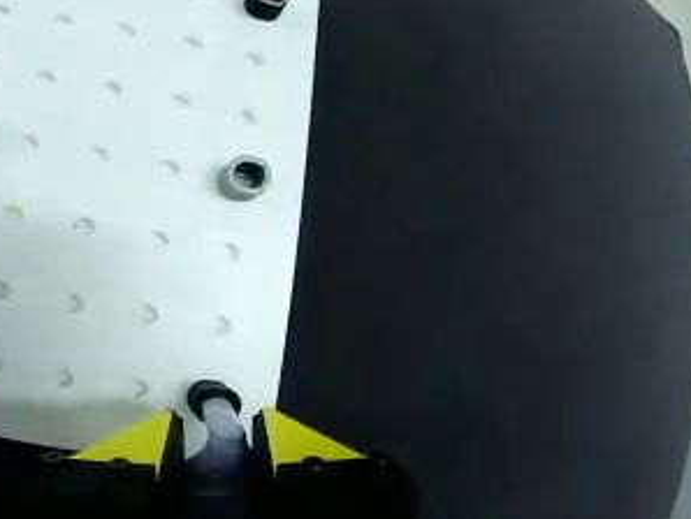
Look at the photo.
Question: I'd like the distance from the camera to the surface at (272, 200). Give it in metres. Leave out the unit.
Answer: 0.143

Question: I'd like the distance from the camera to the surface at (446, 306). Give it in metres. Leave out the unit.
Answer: 0.173

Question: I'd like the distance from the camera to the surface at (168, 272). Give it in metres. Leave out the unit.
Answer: 0.126

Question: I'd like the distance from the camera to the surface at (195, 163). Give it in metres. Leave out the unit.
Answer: 0.132

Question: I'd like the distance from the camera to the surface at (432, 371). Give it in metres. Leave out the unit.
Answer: 0.168

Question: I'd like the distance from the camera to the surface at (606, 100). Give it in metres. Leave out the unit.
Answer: 0.247

